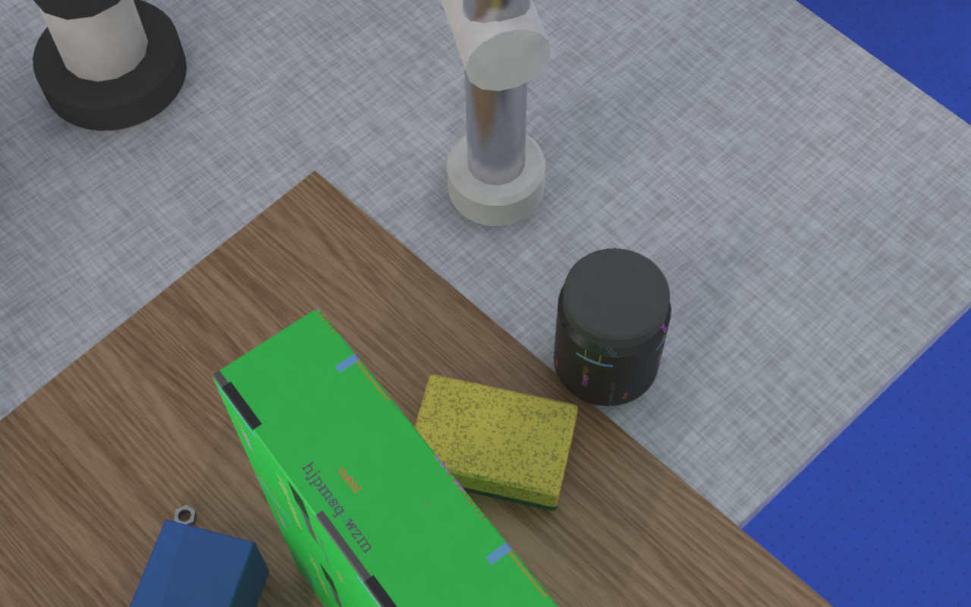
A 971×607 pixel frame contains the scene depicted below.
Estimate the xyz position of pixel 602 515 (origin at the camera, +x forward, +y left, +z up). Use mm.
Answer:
(829, -77, -139)

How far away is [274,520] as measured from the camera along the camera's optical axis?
2.721 feet

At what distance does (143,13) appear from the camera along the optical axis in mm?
1004

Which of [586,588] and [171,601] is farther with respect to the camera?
[586,588]

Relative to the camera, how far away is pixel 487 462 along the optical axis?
816 mm

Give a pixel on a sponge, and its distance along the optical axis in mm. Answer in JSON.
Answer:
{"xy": [498, 439], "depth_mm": 824}

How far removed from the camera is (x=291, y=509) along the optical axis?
0.613 m

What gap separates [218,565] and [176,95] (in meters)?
0.413

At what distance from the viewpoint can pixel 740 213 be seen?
94.6 centimetres

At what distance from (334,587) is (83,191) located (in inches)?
17.47

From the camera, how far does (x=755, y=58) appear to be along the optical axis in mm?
1020

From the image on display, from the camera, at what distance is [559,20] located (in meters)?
1.042

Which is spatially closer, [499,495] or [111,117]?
[499,495]

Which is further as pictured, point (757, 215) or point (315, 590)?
point (757, 215)

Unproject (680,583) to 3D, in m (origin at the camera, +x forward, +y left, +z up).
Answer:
(0.806, -0.124, -0.178)

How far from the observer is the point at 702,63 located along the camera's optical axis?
101.8cm

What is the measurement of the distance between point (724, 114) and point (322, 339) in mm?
516

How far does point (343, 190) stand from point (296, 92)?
105mm

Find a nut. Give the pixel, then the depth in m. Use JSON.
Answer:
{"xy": [184, 511], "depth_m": 0.829}
